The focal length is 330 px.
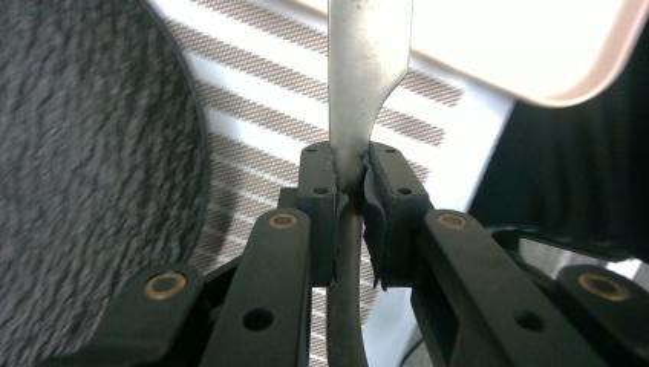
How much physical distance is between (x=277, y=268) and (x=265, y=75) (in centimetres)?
13.1

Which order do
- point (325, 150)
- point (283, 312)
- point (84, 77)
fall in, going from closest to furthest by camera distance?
1. point (283, 312)
2. point (325, 150)
3. point (84, 77)

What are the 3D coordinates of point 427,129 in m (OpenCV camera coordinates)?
(0.056, -0.029, 0.178)

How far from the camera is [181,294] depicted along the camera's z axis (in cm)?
5.7

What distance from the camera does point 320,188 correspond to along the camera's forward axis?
8.3cm

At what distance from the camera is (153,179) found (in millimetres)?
165

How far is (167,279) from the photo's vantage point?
2.39 inches

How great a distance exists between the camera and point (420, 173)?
183 millimetres

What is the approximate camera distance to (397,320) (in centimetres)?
20.0

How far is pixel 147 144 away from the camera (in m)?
0.164

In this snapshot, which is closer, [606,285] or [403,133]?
[606,285]

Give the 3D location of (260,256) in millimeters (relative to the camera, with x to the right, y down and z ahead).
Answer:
(-12, 14, 65)

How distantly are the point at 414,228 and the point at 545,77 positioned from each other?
0.153 metres

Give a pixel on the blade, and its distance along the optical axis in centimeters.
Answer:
(368, 77), 9.7 centimeters

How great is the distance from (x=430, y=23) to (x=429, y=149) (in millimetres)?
64

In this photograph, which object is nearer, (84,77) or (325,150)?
(325,150)

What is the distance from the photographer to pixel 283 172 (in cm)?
17.9

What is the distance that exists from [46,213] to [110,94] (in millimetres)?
70
